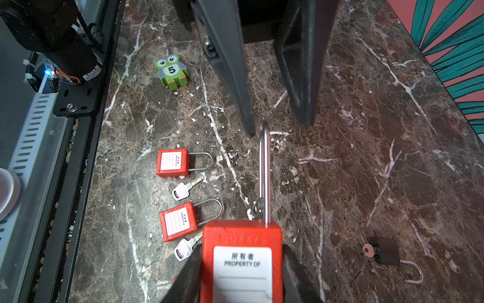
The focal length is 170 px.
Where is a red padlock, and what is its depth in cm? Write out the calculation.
Position in the image: (179, 218)
Opposite edges: (185, 203), (195, 230)
Span in pixels = sqrt((195 - 185)**2 + (230 - 203)**2) = 29 px
Actual span ~ 3.8 cm
Depth = focal length * actual span / span in pixels = 170 * 3.8 / 29 = 22.3 cm
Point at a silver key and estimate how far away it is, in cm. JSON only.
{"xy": [180, 192], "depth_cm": 27.0}
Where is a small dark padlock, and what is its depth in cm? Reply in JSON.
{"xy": [382, 249], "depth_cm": 24.3}
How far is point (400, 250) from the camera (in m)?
0.254
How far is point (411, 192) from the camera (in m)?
0.286
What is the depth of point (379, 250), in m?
0.243
